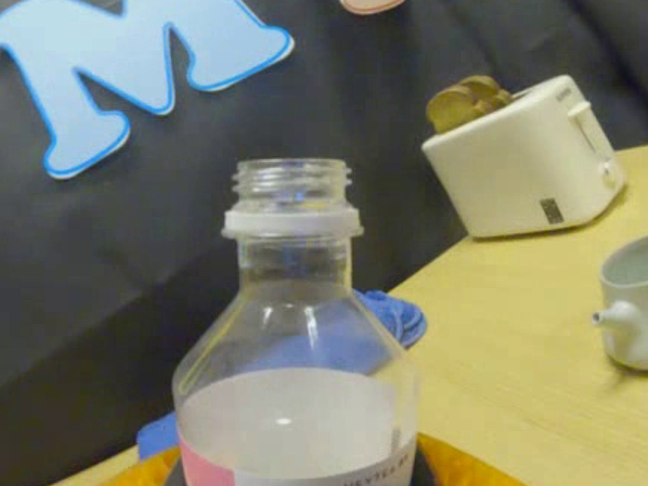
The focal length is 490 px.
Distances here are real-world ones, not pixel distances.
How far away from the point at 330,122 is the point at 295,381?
0.570m

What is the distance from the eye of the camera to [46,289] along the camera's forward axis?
50.4 centimetres

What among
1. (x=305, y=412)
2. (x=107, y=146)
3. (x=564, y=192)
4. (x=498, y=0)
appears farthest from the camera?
(x=498, y=0)

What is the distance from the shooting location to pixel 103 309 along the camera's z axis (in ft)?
1.723

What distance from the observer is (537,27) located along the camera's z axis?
1.981 ft

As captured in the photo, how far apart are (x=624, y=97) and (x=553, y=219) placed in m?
0.320

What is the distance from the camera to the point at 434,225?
0.671m

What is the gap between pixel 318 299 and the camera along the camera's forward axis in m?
0.108

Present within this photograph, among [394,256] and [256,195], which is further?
[394,256]

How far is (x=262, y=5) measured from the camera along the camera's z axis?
60.4 centimetres

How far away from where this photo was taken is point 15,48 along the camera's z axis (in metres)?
0.497

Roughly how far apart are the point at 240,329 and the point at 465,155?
0.486 m

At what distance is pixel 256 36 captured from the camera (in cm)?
59.7

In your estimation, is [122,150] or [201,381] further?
[122,150]

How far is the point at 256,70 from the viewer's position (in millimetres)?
595

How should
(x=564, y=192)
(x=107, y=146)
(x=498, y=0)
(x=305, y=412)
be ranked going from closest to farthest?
(x=305, y=412)
(x=564, y=192)
(x=107, y=146)
(x=498, y=0)

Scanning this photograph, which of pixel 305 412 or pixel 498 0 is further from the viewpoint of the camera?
pixel 498 0

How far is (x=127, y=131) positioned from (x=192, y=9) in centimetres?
22.6

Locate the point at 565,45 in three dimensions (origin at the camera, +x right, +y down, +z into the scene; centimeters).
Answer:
(36.8, -33.0, 58.7)

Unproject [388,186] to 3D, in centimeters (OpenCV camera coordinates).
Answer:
(9.0, -8.8, 64.8)

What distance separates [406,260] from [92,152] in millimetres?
449

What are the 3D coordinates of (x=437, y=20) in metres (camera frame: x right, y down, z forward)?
(0.195, -0.414, 0.689)

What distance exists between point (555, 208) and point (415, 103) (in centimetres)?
29.8
